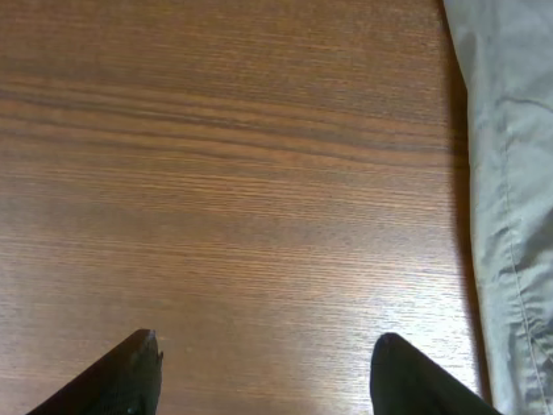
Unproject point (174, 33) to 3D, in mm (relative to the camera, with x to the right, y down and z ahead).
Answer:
(-63, -106, 256)

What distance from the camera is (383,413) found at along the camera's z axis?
89 mm

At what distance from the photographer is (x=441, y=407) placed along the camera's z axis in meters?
0.063

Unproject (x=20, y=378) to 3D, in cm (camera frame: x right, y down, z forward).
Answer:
(-18.5, 12.3, 30.4)

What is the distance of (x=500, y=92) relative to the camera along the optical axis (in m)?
0.266

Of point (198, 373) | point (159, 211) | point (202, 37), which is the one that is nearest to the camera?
point (202, 37)

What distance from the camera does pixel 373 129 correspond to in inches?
10.87

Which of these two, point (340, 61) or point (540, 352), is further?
point (540, 352)

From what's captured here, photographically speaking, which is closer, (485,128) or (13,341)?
(485,128)

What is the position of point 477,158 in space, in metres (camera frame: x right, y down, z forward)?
(0.125, -0.031, 0.269)

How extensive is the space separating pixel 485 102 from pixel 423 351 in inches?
7.01

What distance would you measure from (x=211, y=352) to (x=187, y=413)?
0.053m

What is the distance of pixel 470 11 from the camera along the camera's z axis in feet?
0.829

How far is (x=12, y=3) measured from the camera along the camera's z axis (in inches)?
9.73

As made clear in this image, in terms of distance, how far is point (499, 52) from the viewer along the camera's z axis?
26.0 cm

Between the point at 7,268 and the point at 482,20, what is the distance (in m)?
0.344

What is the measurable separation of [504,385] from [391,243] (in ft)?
0.446

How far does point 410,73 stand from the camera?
0.884ft

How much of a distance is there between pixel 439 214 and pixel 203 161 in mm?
162

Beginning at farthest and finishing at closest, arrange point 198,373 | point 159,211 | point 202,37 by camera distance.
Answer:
point 198,373 → point 159,211 → point 202,37

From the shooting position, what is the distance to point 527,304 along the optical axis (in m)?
0.300

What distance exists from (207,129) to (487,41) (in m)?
0.179

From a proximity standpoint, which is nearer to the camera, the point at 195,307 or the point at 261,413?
the point at 195,307
